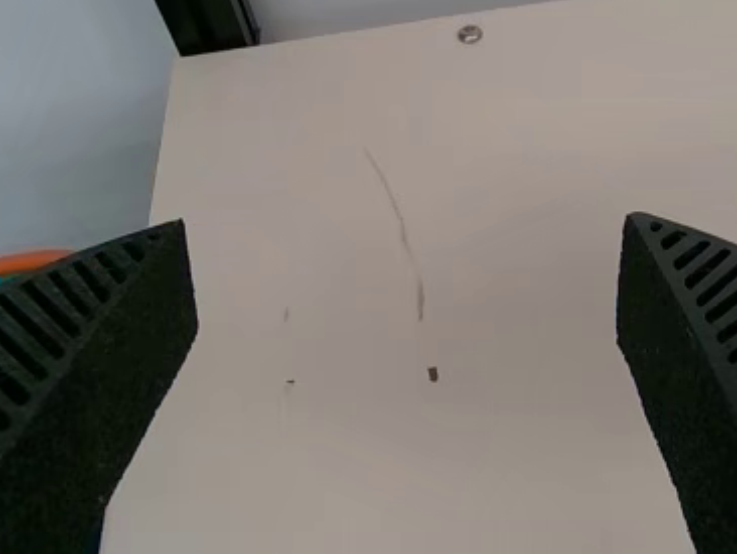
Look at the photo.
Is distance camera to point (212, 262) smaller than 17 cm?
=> Nope
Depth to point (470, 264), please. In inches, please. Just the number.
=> 13.6
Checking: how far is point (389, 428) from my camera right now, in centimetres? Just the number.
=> 31.1
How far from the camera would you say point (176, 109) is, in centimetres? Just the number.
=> 43.7
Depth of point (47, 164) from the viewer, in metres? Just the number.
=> 0.595
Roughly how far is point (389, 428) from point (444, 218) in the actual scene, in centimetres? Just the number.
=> 10.3
